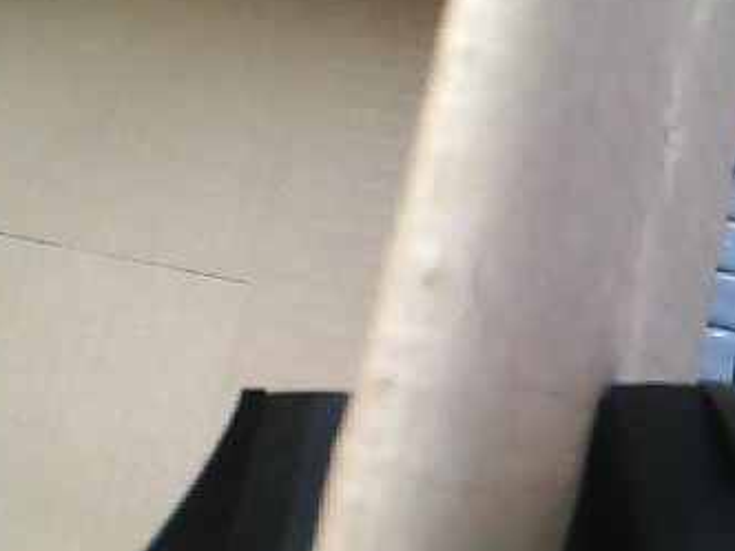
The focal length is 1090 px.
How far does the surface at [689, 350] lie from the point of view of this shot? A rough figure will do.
Somewhere near 7 in.

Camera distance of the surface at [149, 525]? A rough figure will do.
The surface at [149, 525] sits about 14 in away.

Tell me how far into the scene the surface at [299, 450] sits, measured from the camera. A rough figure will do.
The depth is 4 in.

